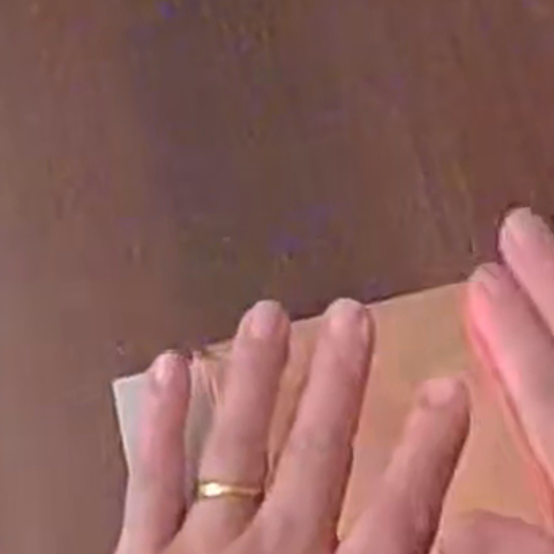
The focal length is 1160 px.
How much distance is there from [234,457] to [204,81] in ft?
0.441

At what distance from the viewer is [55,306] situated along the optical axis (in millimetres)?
368

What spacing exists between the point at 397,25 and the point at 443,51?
0.018 metres

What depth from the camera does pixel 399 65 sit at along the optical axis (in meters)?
0.394

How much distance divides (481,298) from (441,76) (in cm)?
8.4

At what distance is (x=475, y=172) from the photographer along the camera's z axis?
376 mm

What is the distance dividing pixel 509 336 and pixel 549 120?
8.3 centimetres

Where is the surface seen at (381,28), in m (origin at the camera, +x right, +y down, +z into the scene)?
(0.036, -0.085, 0.399)

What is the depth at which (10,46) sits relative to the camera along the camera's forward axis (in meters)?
0.397

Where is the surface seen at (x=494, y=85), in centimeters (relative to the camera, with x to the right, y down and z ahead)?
(7.3, -6.4, 38.9)

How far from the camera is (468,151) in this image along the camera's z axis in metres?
0.379

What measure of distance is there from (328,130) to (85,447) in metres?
0.131

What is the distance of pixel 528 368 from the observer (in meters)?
0.337

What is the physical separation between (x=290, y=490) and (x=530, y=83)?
0.536ft

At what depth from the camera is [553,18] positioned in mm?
397

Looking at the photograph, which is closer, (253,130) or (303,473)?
(303,473)

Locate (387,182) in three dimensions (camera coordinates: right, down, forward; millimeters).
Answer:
(36, -31, 378)

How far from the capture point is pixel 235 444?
0.332 m

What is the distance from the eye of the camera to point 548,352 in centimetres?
33.7
